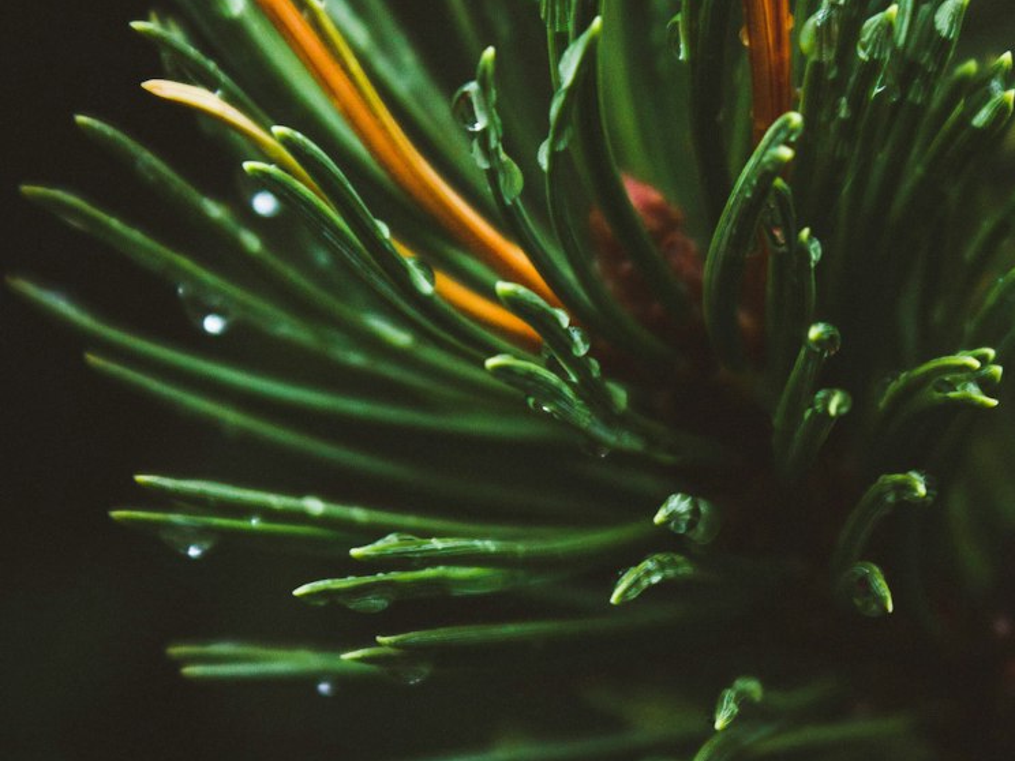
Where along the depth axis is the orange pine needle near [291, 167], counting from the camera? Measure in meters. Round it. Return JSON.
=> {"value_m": 0.18}
